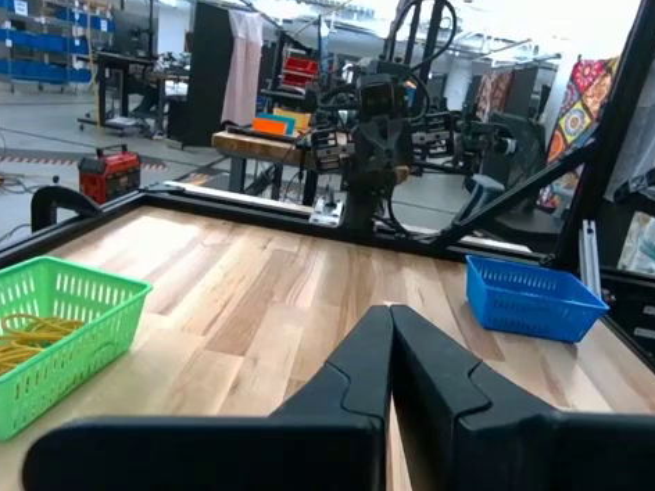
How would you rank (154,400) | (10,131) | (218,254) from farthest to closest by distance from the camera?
(10,131) → (218,254) → (154,400)

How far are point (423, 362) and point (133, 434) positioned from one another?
1.97 inches

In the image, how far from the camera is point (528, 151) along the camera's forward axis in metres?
2.265

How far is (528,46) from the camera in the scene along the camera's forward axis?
432.7cm

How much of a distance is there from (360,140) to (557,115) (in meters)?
4.603

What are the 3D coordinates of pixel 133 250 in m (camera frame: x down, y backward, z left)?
(0.007, -0.604, 0.253)

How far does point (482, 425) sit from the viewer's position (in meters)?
0.053

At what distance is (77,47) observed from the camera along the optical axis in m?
4.979

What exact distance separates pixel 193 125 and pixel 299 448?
6.142 metres

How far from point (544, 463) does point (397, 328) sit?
5.4 cm

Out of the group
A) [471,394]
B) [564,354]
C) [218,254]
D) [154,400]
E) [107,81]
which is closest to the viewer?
[471,394]

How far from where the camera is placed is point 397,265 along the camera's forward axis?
70.5cm

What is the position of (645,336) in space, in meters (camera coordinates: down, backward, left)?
(0.161, -0.755, -0.563)

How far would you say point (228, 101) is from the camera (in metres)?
5.637

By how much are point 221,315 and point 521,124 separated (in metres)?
2.267

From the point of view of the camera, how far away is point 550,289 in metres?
0.614

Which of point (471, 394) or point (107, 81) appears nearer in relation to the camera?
point (471, 394)

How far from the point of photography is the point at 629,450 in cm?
3.4

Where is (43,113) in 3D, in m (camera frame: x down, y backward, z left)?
(-1.534, -5.361, 3.277)

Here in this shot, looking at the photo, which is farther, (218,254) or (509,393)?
(218,254)

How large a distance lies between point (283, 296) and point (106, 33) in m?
5.626

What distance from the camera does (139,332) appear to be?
42.9cm
